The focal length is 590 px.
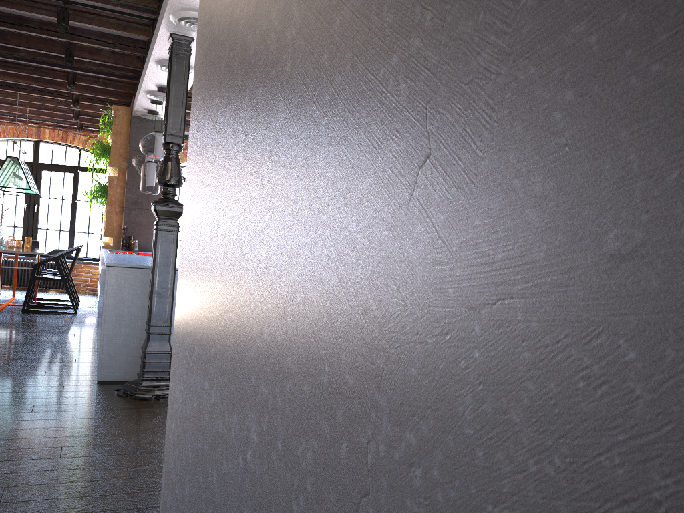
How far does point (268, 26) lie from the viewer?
1.21 meters

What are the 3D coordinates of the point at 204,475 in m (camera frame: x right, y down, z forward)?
(-0.35, 0.54, 1.50)

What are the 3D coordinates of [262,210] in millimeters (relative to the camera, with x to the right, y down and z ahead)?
(-155, -98, 1151)

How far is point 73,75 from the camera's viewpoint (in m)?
6.22

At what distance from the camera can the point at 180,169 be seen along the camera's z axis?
13.1 ft

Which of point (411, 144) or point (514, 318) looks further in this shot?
point (411, 144)

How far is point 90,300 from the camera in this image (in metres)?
8.68

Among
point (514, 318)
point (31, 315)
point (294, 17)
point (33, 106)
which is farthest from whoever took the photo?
point (33, 106)

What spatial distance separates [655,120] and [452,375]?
26 centimetres

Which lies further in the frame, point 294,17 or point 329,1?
point 294,17

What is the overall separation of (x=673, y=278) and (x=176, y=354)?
199 cm

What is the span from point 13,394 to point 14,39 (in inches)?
128

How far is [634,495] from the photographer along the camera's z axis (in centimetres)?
34

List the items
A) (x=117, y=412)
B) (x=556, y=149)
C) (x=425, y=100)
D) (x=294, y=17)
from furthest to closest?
(x=117, y=412) > (x=294, y=17) > (x=425, y=100) > (x=556, y=149)

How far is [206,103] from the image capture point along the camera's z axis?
1890 mm

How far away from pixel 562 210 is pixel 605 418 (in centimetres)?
14

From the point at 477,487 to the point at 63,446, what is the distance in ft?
9.61

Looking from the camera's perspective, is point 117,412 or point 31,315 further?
point 31,315

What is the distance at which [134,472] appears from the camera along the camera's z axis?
8.72 ft

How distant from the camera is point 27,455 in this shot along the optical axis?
2.74 meters

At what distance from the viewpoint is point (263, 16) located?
4.11ft

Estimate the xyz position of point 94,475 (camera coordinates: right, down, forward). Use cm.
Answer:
(-108, 94, 259)

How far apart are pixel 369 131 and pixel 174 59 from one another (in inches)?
141
